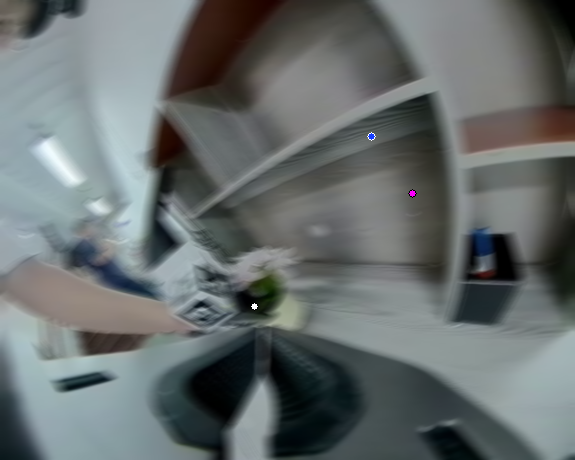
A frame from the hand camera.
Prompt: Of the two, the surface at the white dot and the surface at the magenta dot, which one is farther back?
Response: The surface at the white dot

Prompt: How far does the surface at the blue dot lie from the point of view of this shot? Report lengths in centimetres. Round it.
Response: 23 centimeters

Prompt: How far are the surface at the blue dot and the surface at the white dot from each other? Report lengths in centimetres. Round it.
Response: 37 centimeters

